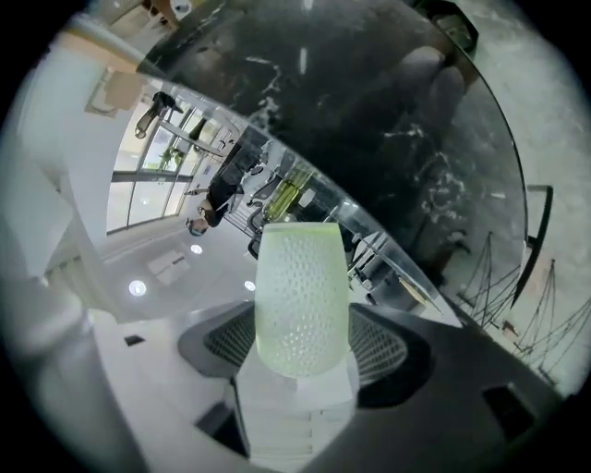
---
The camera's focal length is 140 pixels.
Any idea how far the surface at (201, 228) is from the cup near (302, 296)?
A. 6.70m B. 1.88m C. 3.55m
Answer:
B. 1.88m
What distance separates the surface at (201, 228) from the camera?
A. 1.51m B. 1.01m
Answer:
A. 1.51m
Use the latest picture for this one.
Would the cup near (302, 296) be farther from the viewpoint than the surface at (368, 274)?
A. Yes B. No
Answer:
B. No
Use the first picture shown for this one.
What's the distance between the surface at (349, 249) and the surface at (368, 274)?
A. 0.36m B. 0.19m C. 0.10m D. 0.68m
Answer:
D. 0.68m
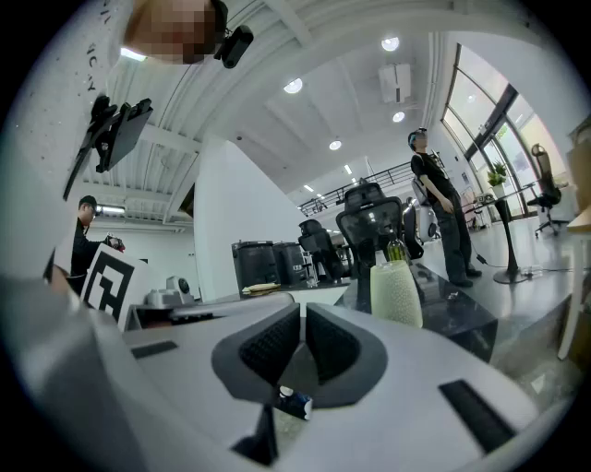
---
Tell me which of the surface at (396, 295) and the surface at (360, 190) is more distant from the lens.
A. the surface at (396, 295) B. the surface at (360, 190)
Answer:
B. the surface at (360, 190)
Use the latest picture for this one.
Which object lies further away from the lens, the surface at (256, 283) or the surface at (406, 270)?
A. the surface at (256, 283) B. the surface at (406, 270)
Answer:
A. the surface at (256, 283)
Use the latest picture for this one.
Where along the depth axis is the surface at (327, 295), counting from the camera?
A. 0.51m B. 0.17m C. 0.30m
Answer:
A. 0.51m
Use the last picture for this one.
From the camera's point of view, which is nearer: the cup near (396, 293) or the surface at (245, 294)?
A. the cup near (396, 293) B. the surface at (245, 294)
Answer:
A. the cup near (396, 293)
